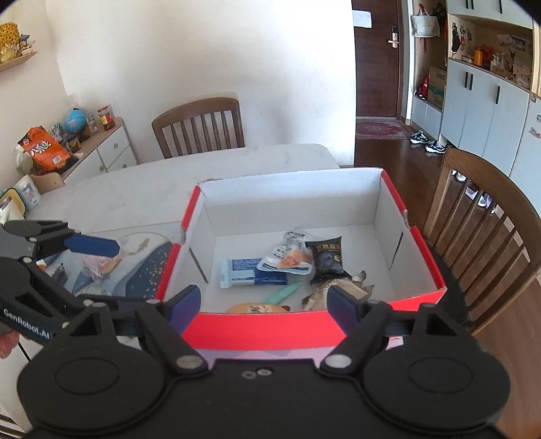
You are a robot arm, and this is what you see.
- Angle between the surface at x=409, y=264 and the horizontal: 89°
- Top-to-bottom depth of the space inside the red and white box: 102 millimeters
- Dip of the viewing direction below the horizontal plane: 41°
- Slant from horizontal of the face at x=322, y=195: 88°
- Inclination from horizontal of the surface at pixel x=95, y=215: 0°
